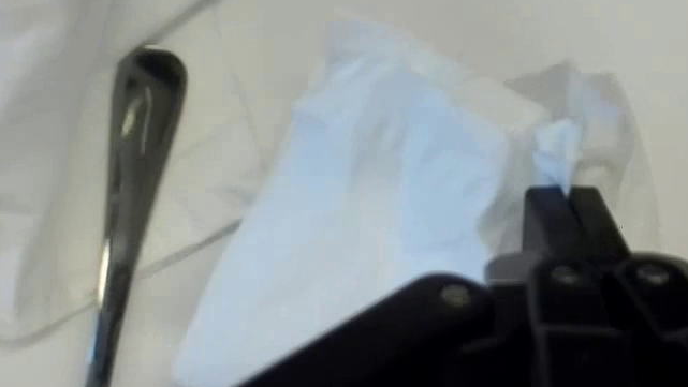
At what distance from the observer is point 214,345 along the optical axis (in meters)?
0.213

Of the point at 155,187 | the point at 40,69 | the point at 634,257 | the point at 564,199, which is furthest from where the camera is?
the point at 155,187

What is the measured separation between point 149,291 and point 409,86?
0.311 ft

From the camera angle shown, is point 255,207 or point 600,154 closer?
point 600,154

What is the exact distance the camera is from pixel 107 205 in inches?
8.73

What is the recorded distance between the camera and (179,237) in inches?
8.94

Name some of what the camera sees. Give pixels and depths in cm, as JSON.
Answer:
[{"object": "spoon", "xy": [127, 213], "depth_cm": 22.2}, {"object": "napkin", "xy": [367, 173], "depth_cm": 19.5}]

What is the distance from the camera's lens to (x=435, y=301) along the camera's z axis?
0.118 m

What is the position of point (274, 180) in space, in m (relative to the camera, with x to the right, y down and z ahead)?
(-0.018, -0.003, 0.207)

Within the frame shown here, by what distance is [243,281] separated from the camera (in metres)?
0.209

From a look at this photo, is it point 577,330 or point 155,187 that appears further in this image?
point 155,187

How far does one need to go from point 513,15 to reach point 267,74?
8.3 centimetres

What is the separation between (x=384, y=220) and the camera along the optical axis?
193mm

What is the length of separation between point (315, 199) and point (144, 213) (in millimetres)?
52

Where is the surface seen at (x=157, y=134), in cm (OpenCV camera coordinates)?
(-5.1, -1.7, 22.4)

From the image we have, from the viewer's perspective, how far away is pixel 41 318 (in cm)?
21.6

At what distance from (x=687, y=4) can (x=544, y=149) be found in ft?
0.437

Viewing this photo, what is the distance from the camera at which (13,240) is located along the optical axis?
19.7 centimetres
